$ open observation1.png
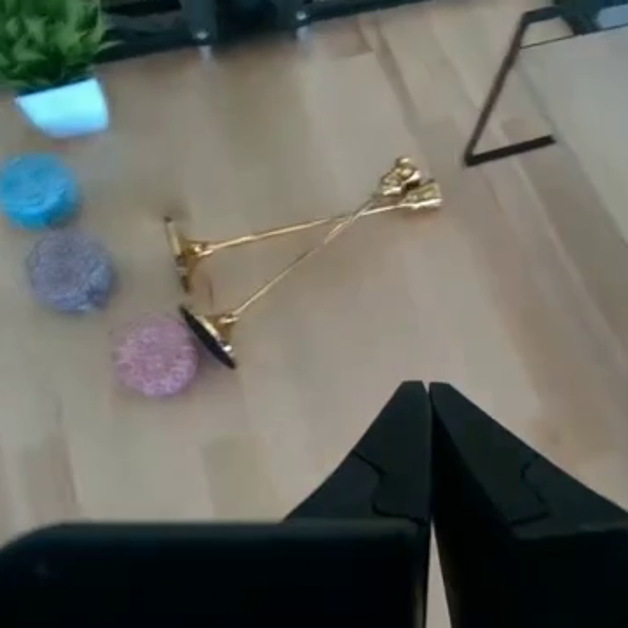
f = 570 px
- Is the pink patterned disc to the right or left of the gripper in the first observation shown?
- left
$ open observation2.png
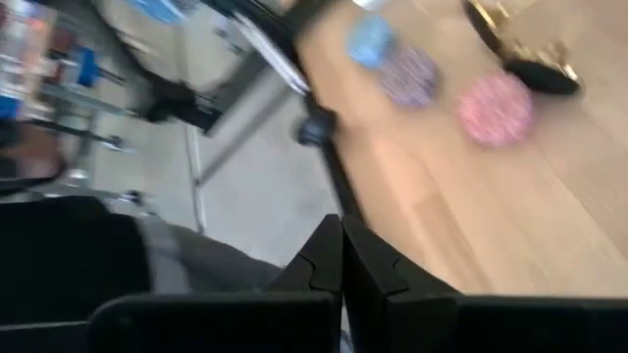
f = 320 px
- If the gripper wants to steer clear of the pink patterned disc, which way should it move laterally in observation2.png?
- left
